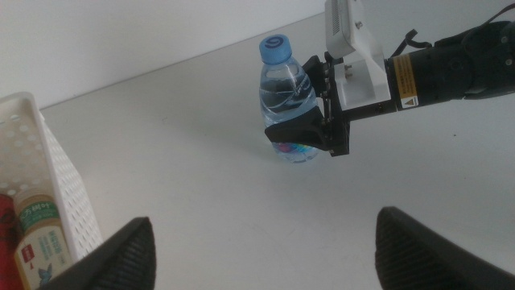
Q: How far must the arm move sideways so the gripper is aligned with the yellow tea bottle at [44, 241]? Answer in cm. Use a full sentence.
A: The side-to-side move that centers the gripper on the yellow tea bottle at [44, 241] is 22.0 centimetres left.
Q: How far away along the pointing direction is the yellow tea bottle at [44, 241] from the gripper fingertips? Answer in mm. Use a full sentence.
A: Measured along the approach axis, the fingertips are short of the yellow tea bottle at [44, 241] by 213 millimetres.
